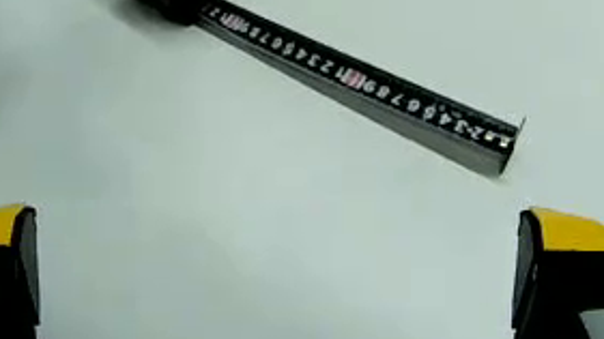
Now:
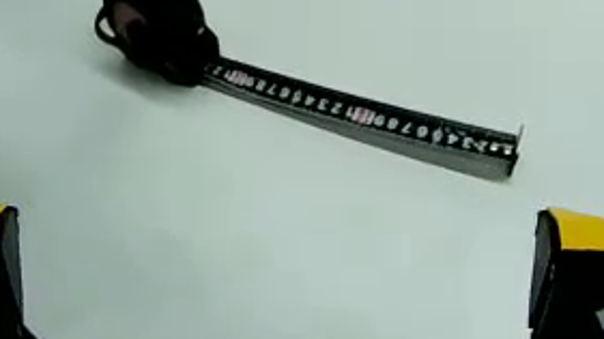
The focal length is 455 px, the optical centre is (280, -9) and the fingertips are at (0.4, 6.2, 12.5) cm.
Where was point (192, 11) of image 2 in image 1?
out of view
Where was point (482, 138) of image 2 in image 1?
[478, 124]
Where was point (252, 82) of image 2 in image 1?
[246, 28]
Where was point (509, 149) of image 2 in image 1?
[505, 141]
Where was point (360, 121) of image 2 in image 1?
[349, 84]
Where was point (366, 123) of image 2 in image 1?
[355, 87]
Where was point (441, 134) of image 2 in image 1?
[434, 111]
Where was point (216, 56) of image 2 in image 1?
out of view
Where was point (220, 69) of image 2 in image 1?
[217, 11]
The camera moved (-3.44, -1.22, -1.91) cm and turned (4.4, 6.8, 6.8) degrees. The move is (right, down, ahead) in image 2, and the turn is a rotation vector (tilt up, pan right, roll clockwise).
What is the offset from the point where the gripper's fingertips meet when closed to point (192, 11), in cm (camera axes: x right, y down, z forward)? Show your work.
Same point in image 1: out of view, so can't triangulate
Depth: about 32.8 cm
Right of the camera: about -6.5 cm
Down from the camera: about 1.5 cm
From the fingertips = (right, down, depth) - fingertips = (-6.5, 1.5, 32.8) - (0.4, 6.2, 12.5) = (-6.9, -4.7, 20.3) cm
Between the fingers? no
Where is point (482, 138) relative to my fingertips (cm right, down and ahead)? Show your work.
Same point in image 1: (478, 124)
Lens distortion: too large to triangulate
Depth: about 25.0 cm
Right of the camera: about 12.4 cm
Down from the camera: about 9.1 cm
From the fingertips = (right, down, depth) - fingertips = (12.4, 9.1, 25.0) - (0.4, 6.2, 12.5) = (12.0, 2.9, 12.5) cm
Between the fingers? no
